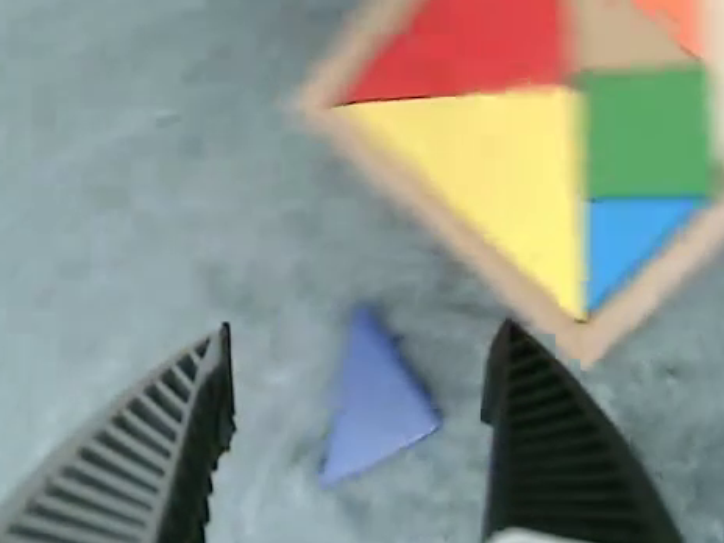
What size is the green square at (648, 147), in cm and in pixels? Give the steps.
Actual span ≈ 3.4 cm
Endpoints: (643, 71), (652, 196)
Span in the image = √((652 - 643)² + (196 - 71)²) = 125 px
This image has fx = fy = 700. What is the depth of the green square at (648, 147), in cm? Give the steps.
Depth = focal length · actual span / span in the image = 700 · 3.4 / 125 = 19.0 cm
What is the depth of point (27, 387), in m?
0.264
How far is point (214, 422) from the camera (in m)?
0.113
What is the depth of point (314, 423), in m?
0.238
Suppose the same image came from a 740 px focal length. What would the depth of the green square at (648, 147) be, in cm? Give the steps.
Depth = focal length · actual span / span in the image = 740 · 3.4 / 125 = 20.1 cm
